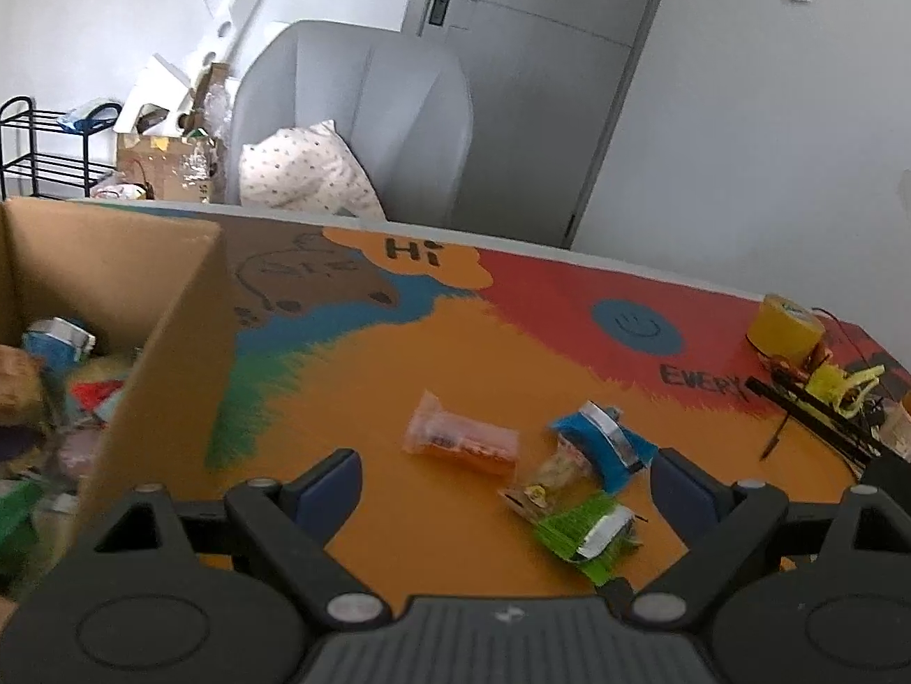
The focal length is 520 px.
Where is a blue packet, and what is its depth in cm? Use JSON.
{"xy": [604, 434], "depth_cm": 29.3}
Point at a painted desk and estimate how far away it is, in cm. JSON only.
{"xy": [444, 347], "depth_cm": 36.8}
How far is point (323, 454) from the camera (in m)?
0.259
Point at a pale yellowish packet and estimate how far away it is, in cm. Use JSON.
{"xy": [557, 480], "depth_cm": 26.7}
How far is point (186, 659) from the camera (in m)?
0.043
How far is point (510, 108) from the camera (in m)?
1.812
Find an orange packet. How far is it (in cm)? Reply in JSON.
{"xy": [463, 439], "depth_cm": 27.2}
